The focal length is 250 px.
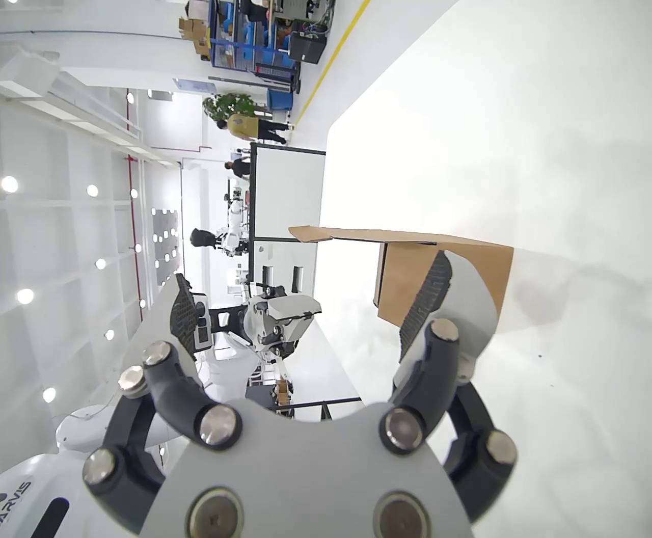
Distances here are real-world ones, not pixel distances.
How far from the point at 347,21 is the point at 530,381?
3363 mm

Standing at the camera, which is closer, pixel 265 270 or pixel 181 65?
pixel 265 270

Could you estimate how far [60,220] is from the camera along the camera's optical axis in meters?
4.30

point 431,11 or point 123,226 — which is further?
point 123,226

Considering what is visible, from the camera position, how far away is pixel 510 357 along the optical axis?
0.19 meters

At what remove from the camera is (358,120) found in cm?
50.3

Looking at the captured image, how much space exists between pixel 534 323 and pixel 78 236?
21.833 ft

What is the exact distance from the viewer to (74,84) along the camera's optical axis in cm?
422.0

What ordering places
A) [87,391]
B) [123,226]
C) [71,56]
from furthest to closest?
[123,226]
[87,391]
[71,56]

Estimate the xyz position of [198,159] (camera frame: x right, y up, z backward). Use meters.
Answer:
(-2.932, 2.667, -6.090)

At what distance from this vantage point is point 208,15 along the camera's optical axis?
3.85 meters

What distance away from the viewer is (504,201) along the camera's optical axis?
197 millimetres

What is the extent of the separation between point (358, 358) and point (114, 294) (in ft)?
22.75

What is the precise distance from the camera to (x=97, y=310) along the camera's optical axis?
16.725 ft

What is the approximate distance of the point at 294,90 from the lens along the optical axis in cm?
483.4

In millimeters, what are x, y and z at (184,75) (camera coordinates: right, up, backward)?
(-2358, 3453, -4232)

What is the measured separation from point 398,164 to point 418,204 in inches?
3.39

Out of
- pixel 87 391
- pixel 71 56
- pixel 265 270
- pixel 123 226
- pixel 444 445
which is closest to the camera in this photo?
pixel 444 445

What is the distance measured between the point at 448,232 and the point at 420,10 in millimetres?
1794

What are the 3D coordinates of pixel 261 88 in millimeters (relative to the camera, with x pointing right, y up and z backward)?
(-1083, 3566, -4793)

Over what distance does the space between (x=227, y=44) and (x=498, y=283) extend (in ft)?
18.57

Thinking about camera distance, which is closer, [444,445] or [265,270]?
[444,445]

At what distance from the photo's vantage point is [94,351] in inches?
197.72
